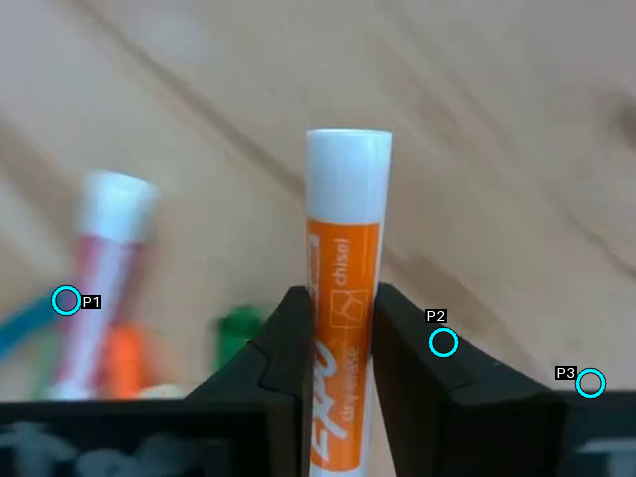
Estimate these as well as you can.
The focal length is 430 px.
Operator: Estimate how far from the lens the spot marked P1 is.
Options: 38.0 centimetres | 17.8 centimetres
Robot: 17.8 centimetres
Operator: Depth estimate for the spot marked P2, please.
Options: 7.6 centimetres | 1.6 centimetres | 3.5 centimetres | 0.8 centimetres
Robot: 7.6 centimetres
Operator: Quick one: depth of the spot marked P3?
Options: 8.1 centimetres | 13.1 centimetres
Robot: 13.1 centimetres
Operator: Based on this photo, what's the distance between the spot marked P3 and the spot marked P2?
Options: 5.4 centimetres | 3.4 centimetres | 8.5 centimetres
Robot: 8.5 centimetres
